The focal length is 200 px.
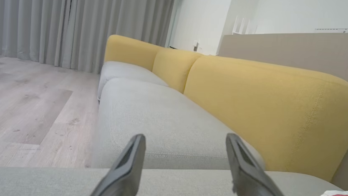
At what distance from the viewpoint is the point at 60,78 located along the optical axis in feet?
8.19

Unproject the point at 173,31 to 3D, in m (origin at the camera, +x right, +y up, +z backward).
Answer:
(0.003, 1.008, -3.302)

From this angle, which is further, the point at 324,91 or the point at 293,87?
the point at 293,87

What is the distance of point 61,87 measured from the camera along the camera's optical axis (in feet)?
7.09

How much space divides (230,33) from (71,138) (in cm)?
156.0

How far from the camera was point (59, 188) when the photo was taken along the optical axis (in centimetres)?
28.1

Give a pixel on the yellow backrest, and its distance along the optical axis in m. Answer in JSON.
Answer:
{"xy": [272, 110], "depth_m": 0.786}

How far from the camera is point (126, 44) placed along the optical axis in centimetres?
264.7

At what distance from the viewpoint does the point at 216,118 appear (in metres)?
1.13

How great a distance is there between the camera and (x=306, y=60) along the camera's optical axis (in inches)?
40.97

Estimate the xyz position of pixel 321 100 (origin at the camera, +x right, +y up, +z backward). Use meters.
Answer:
(0.491, -0.006, -0.649)

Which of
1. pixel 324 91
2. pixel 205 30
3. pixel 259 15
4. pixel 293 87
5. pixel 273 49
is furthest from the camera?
pixel 205 30

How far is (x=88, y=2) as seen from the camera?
3.20 m

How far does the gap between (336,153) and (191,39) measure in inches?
82.02

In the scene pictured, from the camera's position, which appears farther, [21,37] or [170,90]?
[21,37]

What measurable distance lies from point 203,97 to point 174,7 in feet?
8.29

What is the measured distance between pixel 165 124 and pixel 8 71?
7.805 ft

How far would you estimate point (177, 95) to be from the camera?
130.8 centimetres
